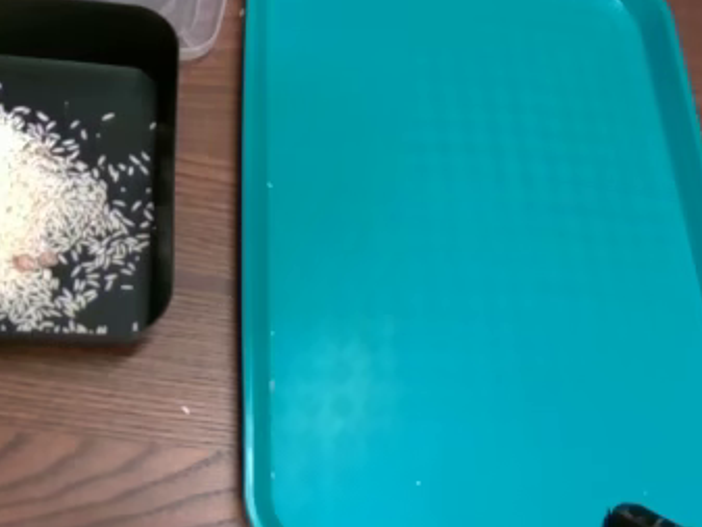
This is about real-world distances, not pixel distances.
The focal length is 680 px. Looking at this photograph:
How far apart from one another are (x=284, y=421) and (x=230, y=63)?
218 mm

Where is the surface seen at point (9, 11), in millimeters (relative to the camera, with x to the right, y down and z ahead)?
(-179, -133, 342)

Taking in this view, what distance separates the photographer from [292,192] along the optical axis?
389 millimetres

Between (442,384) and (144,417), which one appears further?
(442,384)

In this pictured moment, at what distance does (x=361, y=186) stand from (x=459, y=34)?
5.58 inches

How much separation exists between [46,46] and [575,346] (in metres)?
0.345

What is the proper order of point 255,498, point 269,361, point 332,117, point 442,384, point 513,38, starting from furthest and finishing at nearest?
point 513,38, point 332,117, point 442,384, point 269,361, point 255,498

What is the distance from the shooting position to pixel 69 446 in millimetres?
304

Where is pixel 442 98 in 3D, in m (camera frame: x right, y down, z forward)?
(0.057, -0.104, 0.444)

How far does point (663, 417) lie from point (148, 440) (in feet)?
0.947

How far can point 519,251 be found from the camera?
0.418m

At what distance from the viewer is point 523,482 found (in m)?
0.364

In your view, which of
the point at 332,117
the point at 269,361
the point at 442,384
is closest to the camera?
the point at 269,361

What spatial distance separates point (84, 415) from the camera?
0.311m

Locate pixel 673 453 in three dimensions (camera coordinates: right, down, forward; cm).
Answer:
(18.0, 10.7, 39.6)

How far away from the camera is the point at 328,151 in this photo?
405mm

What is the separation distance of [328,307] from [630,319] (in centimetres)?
18.6

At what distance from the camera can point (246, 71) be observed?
15.58 inches

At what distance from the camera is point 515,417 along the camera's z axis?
376 mm

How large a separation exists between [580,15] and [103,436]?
0.428 meters

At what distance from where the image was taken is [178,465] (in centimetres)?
31.6

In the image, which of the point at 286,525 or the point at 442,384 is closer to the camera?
the point at 286,525

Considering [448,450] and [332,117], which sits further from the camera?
[332,117]
